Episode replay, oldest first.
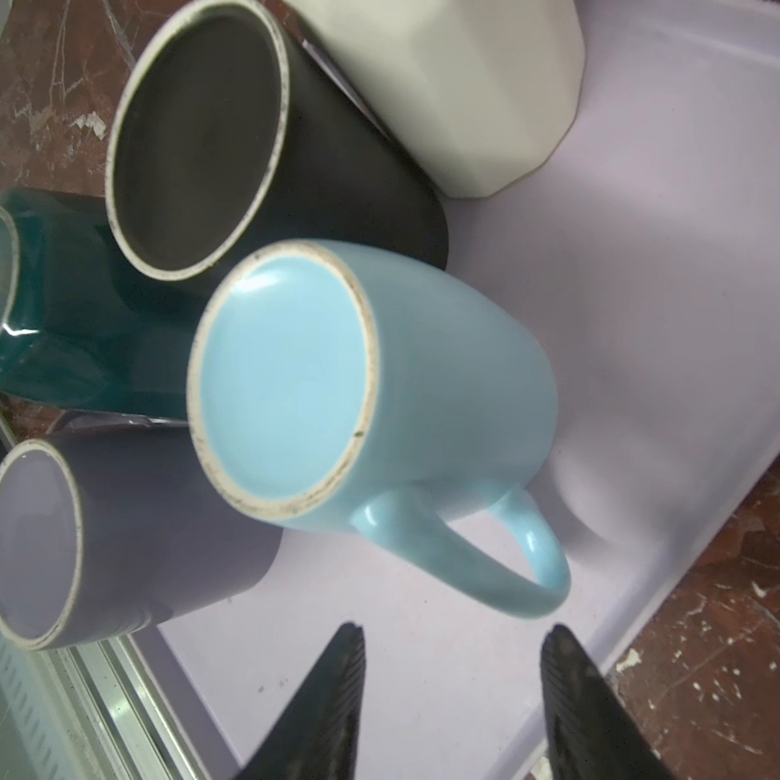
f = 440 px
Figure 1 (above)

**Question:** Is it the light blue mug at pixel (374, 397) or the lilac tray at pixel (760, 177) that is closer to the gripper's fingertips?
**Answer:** The light blue mug

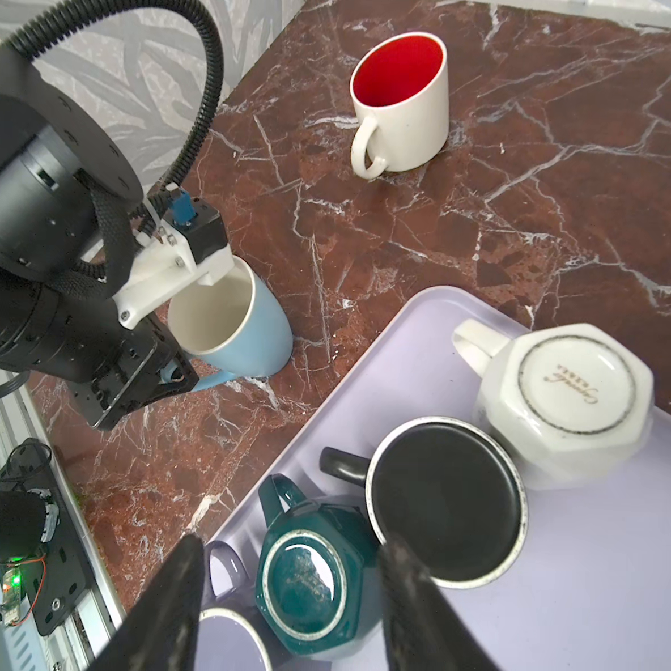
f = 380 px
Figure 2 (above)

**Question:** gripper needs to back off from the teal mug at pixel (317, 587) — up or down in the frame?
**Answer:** Up

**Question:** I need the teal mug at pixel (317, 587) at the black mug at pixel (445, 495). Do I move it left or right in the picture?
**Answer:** Right

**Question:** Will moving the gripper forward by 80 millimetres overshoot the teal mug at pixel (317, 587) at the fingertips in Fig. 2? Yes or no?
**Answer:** Yes

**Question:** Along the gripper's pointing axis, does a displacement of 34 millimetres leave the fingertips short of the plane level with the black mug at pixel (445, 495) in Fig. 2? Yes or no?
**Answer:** Yes

